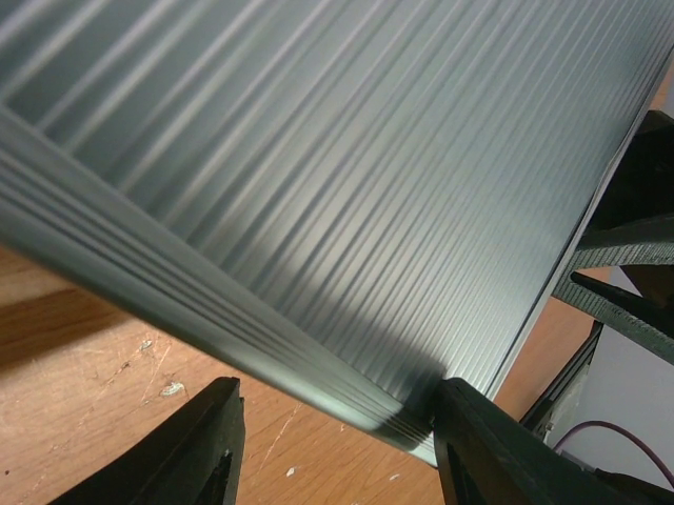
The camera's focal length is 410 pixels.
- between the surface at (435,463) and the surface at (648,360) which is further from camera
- the surface at (648,360)
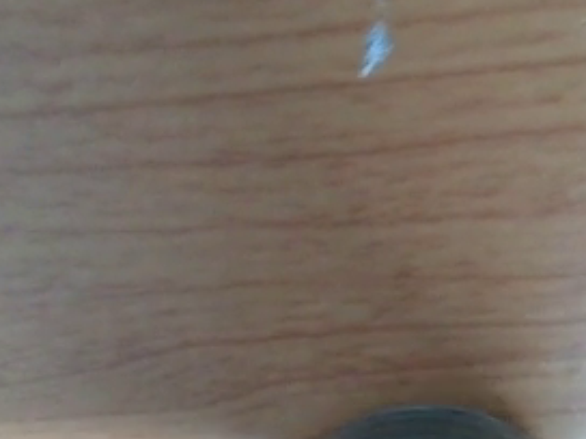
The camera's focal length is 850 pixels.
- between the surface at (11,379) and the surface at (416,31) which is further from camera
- the surface at (11,379)
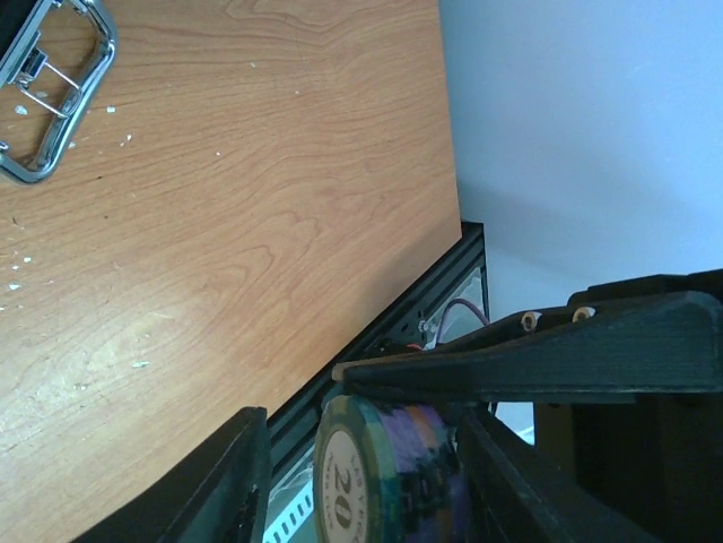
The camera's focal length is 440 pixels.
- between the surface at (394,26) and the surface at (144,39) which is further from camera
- the surface at (394,26)
